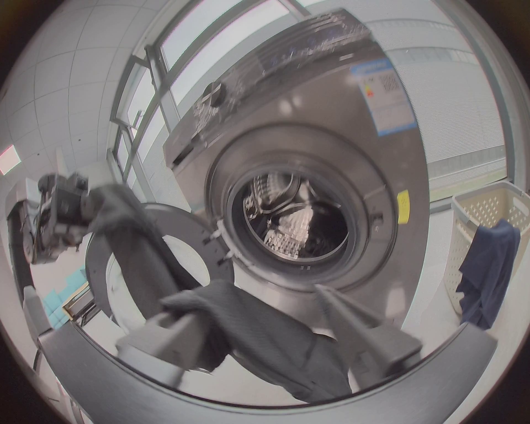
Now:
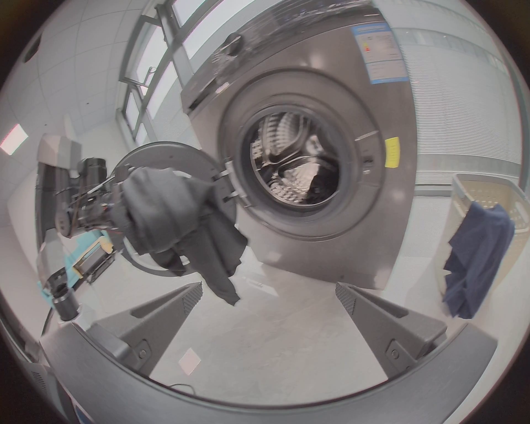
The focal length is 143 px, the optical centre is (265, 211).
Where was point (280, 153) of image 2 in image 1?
[272, 201]
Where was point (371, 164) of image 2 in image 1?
[381, 220]
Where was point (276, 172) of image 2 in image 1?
[270, 220]
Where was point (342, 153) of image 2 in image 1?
[348, 213]
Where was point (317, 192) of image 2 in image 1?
[318, 243]
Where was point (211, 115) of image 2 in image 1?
[197, 173]
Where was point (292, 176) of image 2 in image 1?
[287, 222]
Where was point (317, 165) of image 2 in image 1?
[313, 211]
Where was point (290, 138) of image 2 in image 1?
[281, 187]
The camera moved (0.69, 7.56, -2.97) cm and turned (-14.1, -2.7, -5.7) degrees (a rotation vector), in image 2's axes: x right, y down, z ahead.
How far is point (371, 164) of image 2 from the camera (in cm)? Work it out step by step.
In image 1: (381, 220)
Lens distortion: too large to triangulate
Depth by eye ≈ 22.5 cm
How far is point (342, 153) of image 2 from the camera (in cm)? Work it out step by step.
In image 1: (348, 213)
Lens distortion: too large to triangulate
Depth by eye ≈ 24.8 cm
